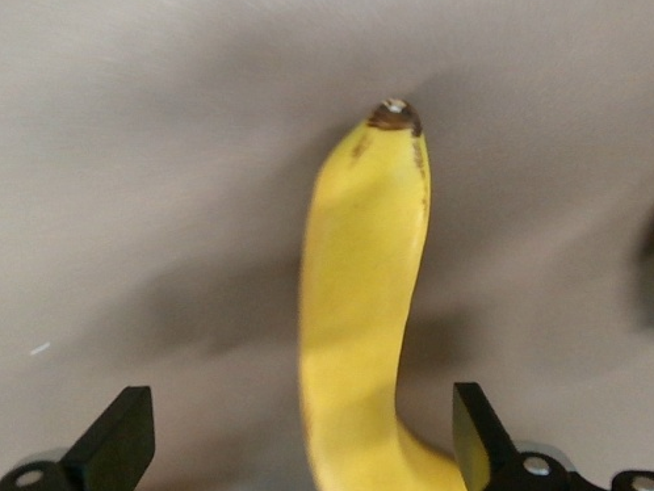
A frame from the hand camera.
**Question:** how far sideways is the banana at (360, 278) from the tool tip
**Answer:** 0.7 in right.

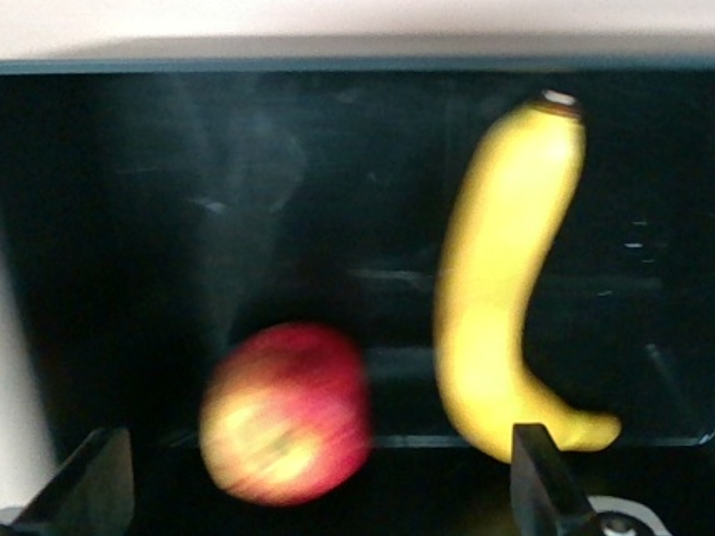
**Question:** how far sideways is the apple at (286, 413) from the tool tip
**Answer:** 0.9 in left.

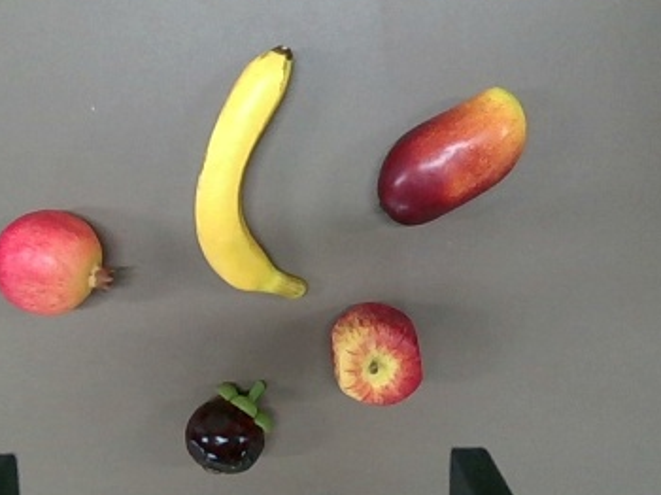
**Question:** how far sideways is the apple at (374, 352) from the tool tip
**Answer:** 2.9 in right.

